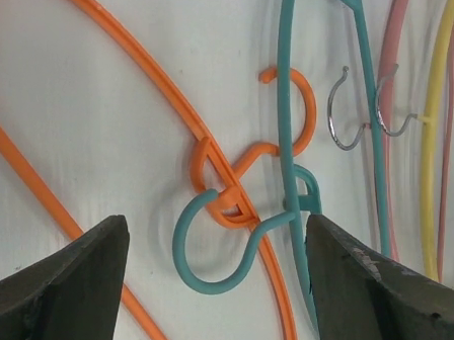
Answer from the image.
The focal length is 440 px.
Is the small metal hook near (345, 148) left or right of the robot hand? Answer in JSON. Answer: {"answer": "right"}
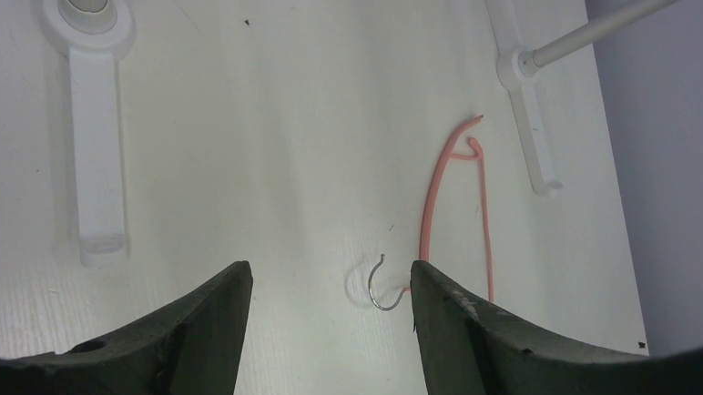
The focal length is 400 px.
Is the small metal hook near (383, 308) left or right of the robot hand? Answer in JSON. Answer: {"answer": "right"}
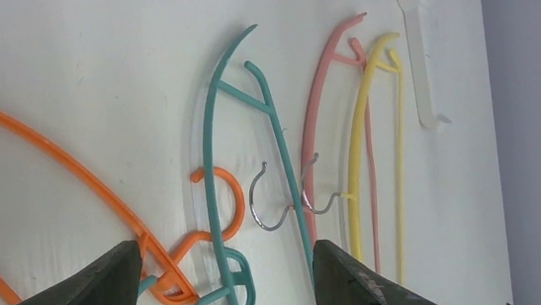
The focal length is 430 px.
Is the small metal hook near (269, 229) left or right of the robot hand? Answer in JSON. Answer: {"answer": "right"}
